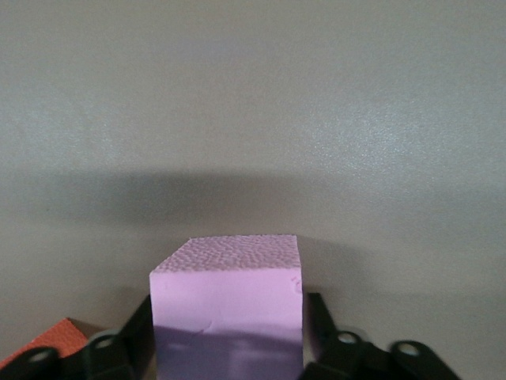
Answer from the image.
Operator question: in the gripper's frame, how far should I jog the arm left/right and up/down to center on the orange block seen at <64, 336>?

Left: 101 millimeters, down: 28 millimeters.

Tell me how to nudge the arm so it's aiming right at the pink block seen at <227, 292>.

Left: 0 millimeters, up: 26 millimeters.

